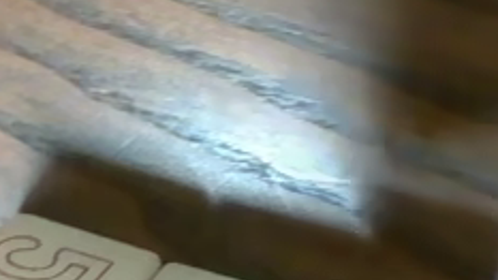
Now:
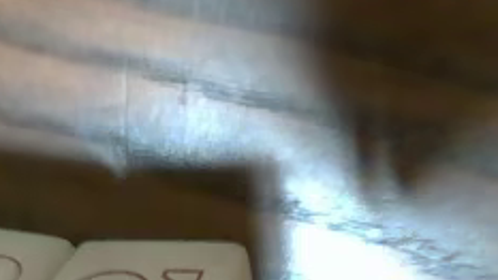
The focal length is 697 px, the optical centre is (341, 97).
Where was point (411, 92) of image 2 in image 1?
out of view
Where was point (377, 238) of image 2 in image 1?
out of view
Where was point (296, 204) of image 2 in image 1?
out of view
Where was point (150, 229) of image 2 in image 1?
out of view
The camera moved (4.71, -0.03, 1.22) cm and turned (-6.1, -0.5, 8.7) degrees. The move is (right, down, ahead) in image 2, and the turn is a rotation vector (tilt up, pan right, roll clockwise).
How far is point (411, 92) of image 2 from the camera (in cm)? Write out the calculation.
In image 1: out of view, so can't triangulate
Estimated depth ≈ 10.6 cm
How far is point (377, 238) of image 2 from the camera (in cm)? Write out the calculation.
In image 1: out of view, so can't triangulate
Estimated depth ≈ 11.5 cm
